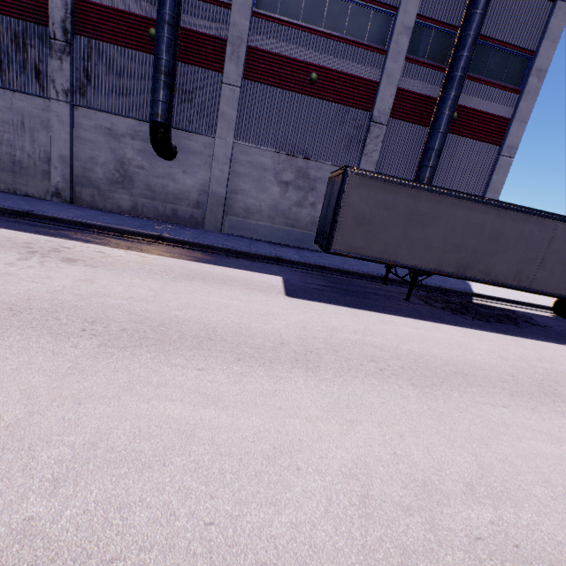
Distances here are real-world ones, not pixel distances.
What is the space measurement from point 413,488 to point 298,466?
1.19 metres

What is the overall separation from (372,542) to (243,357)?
9.21ft

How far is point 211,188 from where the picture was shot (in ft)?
51.2

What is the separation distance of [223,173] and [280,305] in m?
10.9

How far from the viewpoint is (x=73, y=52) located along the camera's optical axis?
13547 millimetres

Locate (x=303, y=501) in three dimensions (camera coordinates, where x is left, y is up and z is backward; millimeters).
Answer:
(-185, -1947, -2518)

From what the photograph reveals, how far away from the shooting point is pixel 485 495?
296 centimetres

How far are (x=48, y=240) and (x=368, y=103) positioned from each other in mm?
15905

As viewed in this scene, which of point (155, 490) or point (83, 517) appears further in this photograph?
point (155, 490)

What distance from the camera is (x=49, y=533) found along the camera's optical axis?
1.95 metres

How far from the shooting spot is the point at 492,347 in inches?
295

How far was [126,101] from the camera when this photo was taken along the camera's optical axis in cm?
1430

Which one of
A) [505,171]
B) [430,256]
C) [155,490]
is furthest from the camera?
[505,171]

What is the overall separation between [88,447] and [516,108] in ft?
74.9

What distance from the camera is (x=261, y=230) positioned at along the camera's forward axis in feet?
54.6

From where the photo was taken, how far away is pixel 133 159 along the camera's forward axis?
593 inches

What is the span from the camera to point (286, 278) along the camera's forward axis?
1021cm

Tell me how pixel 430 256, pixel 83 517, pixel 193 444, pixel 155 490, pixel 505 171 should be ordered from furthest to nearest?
1. pixel 505 171
2. pixel 430 256
3. pixel 193 444
4. pixel 155 490
5. pixel 83 517

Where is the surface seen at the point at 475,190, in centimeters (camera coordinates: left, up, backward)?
(-1160, 557, -1706)

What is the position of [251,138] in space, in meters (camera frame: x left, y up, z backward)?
(1.69, 7.79, -15.25)

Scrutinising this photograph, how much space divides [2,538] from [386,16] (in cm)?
2088

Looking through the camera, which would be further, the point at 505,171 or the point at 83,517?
the point at 505,171

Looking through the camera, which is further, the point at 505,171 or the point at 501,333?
the point at 505,171
